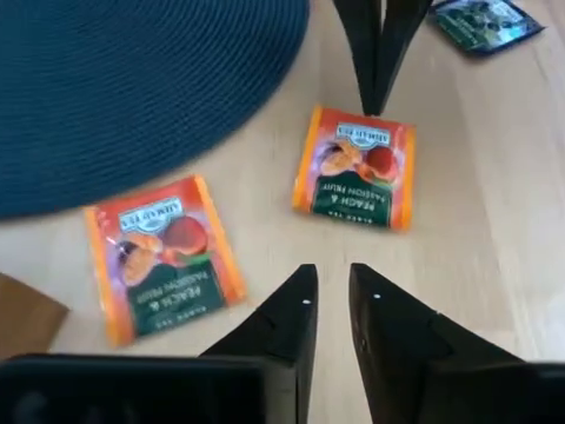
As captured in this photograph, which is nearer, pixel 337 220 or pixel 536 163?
pixel 337 220

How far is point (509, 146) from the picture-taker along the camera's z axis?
0.235m

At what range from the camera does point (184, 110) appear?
0.775ft

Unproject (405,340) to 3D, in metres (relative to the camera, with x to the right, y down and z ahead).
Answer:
(0.020, 0.021, 0.063)

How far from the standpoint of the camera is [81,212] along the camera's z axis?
202 millimetres

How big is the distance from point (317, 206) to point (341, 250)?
27mm

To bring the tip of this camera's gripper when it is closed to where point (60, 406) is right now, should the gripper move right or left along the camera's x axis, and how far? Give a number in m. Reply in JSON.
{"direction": "left", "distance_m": 0.033}

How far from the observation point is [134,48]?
0.846ft

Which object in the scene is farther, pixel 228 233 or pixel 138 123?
pixel 138 123

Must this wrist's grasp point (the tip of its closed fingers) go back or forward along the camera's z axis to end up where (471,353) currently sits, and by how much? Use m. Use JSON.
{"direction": "back", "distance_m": 0.050}

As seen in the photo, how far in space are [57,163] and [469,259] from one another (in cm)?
23.1

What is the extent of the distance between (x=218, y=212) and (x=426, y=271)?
114mm

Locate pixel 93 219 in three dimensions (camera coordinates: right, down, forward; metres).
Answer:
(-0.098, 0.004, 0.198)

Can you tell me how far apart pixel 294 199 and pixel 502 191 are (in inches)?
4.80

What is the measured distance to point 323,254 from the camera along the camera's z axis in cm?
19.7

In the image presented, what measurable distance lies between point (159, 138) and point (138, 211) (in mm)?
49

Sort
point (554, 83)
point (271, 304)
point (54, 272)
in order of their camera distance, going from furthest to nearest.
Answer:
point (554, 83) → point (54, 272) → point (271, 304)

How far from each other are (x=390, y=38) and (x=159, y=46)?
0.512 feet

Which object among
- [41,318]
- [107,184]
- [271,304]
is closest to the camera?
[271,304]

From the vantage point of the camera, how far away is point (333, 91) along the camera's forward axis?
9.88 inches

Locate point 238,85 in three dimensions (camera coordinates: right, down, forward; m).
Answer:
(-0.029, -0.082, 0.248)

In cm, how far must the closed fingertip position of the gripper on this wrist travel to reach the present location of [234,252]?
9.4

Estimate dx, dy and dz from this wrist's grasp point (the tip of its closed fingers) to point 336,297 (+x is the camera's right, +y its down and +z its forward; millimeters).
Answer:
(15, 22, 78)

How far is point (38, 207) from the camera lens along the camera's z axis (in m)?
0.200

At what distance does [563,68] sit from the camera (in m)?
0.272

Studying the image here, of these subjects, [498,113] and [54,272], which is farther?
[498,113]

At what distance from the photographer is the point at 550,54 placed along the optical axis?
27.8cm
